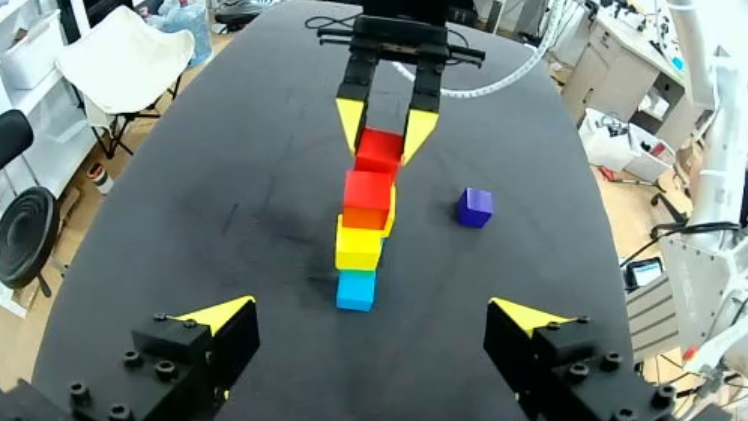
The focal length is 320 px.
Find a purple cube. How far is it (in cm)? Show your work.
Position in the image: (475, 205)
Opposite edges: (474, 188), (474, 227)
Size in pixels = 227 - 188 = 39 px
Actual size ≈ 4.3 cm
Distance from the camera = focal length × actual size / size in pixels = 320 × 4.3 / 39 = 35.3 cm
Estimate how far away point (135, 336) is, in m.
0.060
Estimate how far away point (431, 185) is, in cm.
37.5
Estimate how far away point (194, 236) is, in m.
0.294
